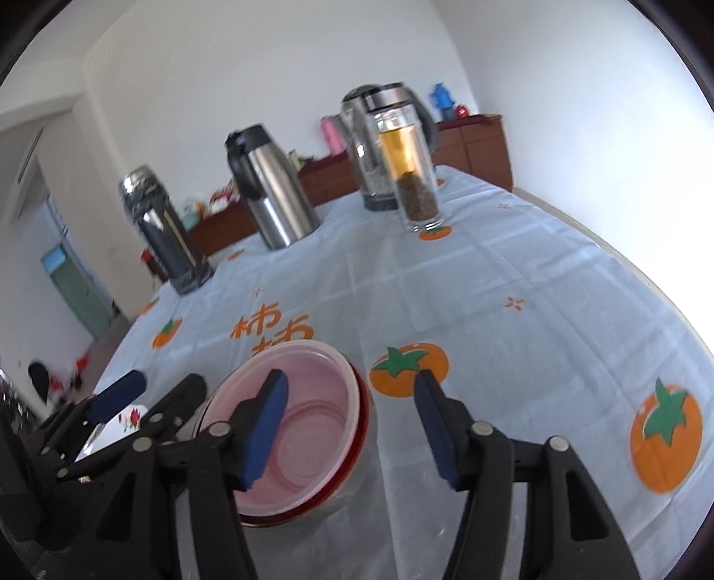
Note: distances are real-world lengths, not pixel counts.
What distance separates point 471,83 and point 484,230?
8.299 ft

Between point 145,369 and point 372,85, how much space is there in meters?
0.66

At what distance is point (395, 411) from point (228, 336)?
26.7 centimetres

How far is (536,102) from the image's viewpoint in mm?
1245

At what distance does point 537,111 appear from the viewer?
128.0 centimetres

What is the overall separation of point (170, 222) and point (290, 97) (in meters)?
2.15

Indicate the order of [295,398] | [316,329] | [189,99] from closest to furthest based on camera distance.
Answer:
[295,398] → [316,329] → [189,99]

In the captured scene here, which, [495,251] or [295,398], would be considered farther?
[495,251]

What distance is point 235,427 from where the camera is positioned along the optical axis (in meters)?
0.07

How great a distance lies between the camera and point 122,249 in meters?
2.50

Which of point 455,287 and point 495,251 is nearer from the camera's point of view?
point 455,287

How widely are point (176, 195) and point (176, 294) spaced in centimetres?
243.5

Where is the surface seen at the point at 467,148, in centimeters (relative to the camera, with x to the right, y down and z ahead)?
(90.0, -116.3, 192.3)

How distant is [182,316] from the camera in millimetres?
478

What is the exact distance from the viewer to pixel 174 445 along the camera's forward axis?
0.07 m

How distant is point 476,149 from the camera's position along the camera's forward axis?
6.310ft

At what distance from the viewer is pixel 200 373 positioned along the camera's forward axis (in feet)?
1.00

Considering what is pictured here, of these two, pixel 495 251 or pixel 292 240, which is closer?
pixel 495 251

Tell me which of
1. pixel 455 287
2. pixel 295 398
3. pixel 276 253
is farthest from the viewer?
pixel 276 253

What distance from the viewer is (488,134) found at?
6.048 ft

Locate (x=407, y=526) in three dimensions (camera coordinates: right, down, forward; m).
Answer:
(0.031, 0.136, 0.114)

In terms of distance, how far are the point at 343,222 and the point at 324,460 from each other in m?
0.46

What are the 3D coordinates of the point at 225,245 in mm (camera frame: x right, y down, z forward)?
(-1180, -413, 2274)
